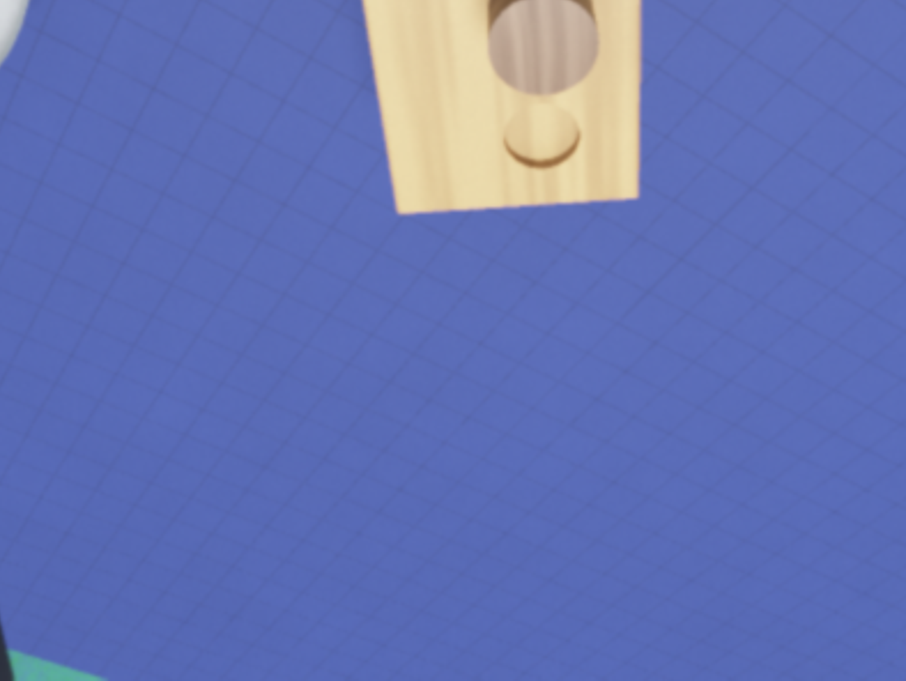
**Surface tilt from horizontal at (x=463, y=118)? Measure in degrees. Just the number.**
0

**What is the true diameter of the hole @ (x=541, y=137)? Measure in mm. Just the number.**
17

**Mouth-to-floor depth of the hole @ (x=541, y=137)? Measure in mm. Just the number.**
4

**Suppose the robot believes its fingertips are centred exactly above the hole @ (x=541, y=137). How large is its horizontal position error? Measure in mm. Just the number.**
54

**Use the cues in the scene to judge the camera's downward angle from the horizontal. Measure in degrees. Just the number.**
46

